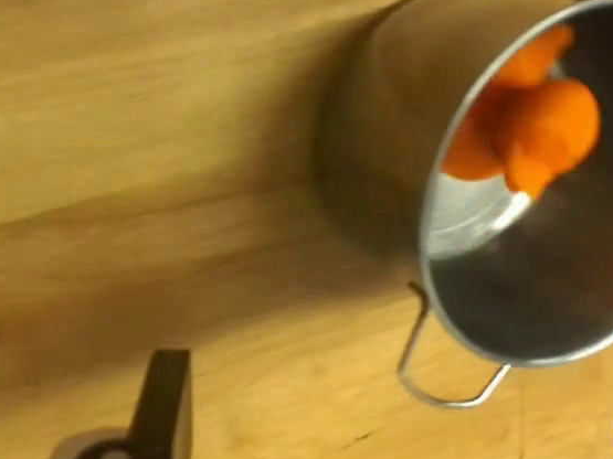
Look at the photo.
Query: depth check: the point at [345, 235] vs the point at [536, 390], which is farther
Result: the point at [536, 390]
Query: Give me the direct distance from the point at [51, 257] to the point at [536, 390]. Answer in centimeters. Round it.
Result: Approximately 19cm.
Query: What's the camera's distance to the point at [546, 424] in centimeters? Round it.
Result: I'd say 33cm.
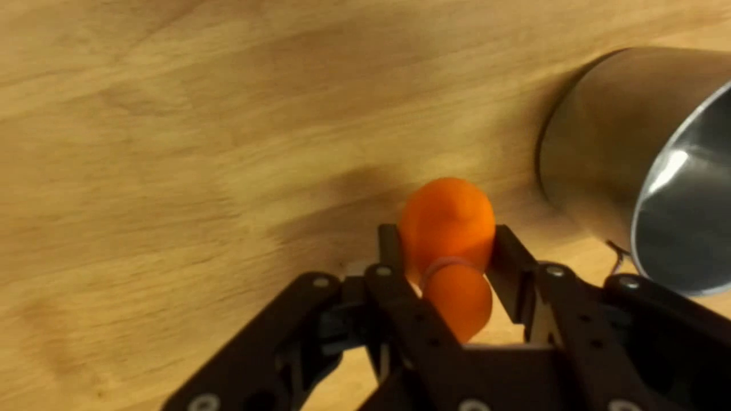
Query: depth check: the point at [257, 289] vs the point at [607, 330], which is farther
Result: the point at [257, 289]
Query: Give me the direct distance from the point at [53, 367] to the point at [577, 278]. Answer in centimeters. Round it.
Result: Approximately 23cm.
Query: What's the camera's distance to the point at [53, 367] in centimeters? Round it.
Result: I'd say 20cm.
